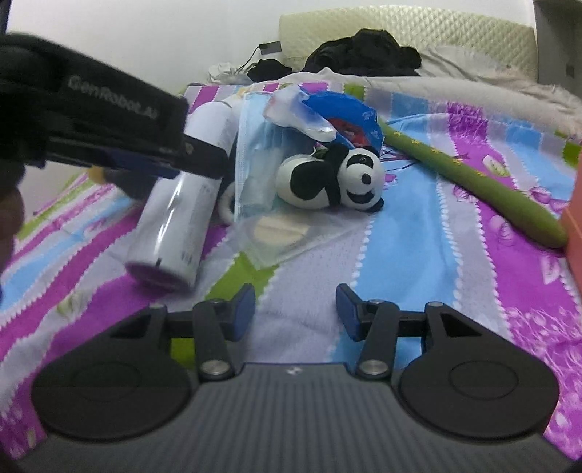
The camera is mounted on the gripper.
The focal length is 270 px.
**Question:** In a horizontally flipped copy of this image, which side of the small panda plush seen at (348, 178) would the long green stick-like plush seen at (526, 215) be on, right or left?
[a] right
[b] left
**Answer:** b

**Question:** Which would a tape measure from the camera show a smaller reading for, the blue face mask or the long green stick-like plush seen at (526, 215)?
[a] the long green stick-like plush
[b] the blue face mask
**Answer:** a

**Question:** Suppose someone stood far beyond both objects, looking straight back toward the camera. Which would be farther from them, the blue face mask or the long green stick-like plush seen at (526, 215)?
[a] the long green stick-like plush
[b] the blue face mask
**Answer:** a

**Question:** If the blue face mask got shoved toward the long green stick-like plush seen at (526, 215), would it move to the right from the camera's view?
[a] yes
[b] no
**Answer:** a

